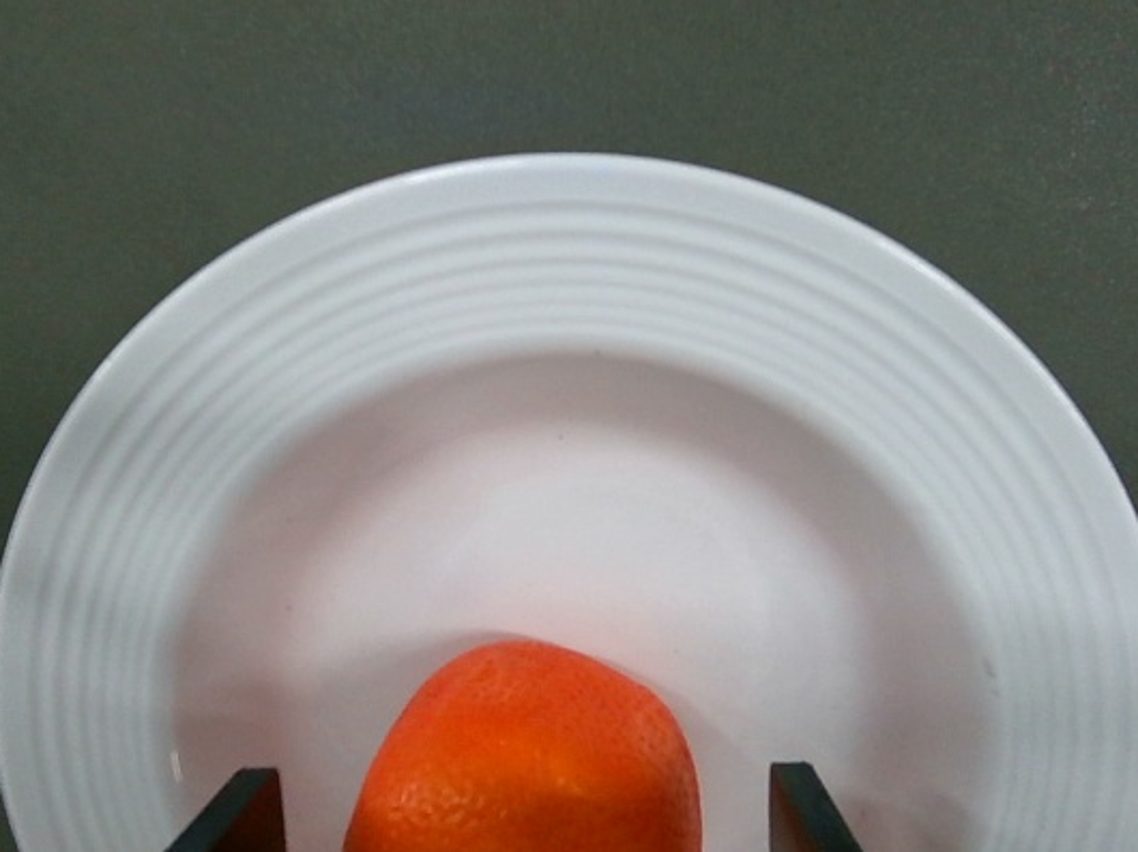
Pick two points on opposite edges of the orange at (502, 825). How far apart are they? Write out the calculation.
Real size ≈ 6.1 cm
Edge pixels: (351, 825), (701, 825)
Size in pixels = 701 - 351 = 350 px
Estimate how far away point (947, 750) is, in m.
0.158
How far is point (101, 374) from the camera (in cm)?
13.9
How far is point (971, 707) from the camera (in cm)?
15.4
